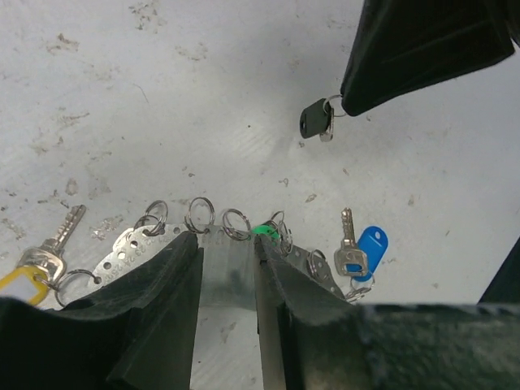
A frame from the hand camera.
range to the silver key at (349,256) from gripper tips = 14 centimetres
the black tag offset from fingertips along pointing direction = 10 centimetres
measured fingertip distance to the yellow key at (19,286) = 13 centimetres
end effector lateral offset to the black tag = 5 centimetres right
